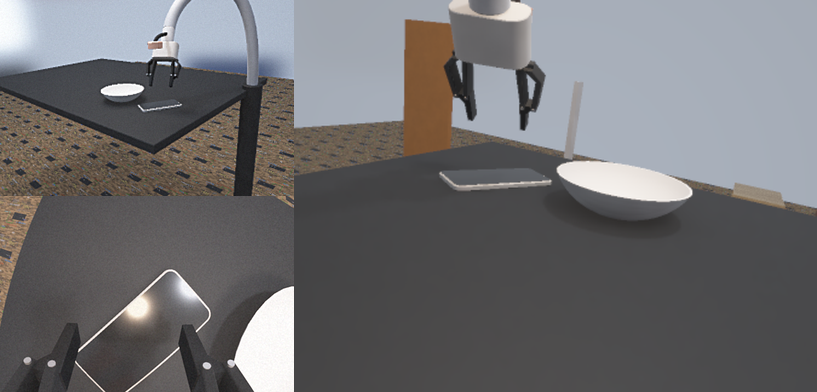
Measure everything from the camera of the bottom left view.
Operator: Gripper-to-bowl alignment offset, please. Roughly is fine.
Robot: 22 cm to the right, then 8 cm down
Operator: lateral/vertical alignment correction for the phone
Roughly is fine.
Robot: 1 cm to the right, then 5 cm down
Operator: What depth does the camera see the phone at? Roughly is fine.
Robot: about 21 cm
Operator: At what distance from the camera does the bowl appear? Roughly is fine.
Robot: about 21 cm
